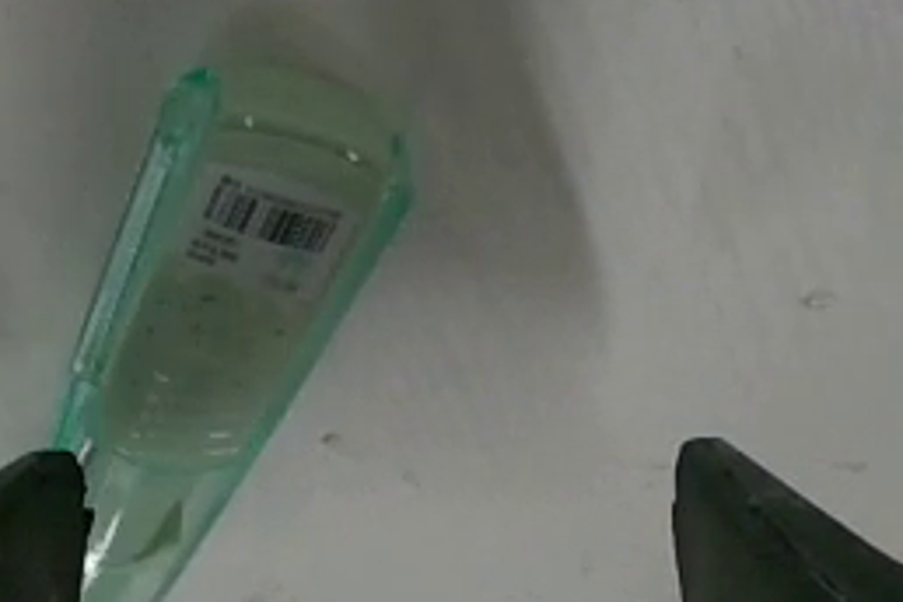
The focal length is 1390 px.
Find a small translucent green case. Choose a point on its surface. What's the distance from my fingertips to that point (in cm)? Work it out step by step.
Where the fingertips would meet: at (378, 472), depth ≈ 14.9 cm
Small translucent green case: at (267, 204), depth ≈ 14.2 cm
Ahead = object depth − fingertip depth = 14.2 − 14.9 = -0.7 cm
Right of the fingertips ≈ -1.1 cm
Down from the fingertips ≈ -2.8 cm
Straight-line distance = √(ahead² + right² + down²) = √((-0.7)² + (-1.1)² + (-2.8)²) = 3.1 cm
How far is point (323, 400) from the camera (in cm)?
17.5
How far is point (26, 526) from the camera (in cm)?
12.7
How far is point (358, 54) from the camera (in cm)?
14.5
